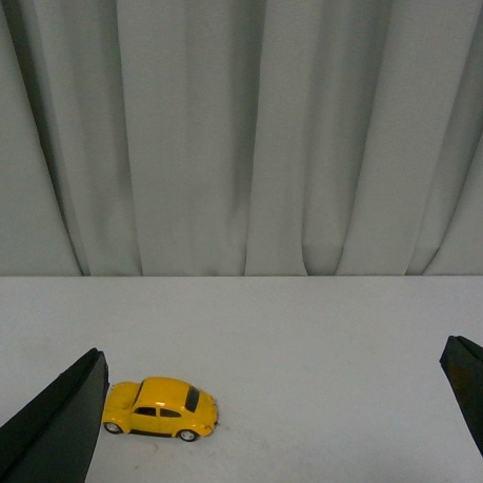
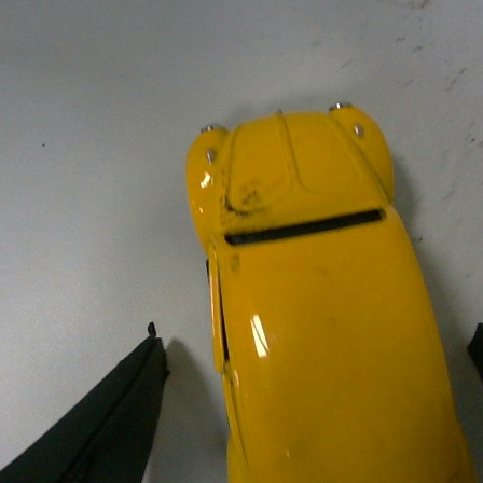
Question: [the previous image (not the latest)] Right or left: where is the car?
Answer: left

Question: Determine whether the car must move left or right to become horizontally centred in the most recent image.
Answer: left

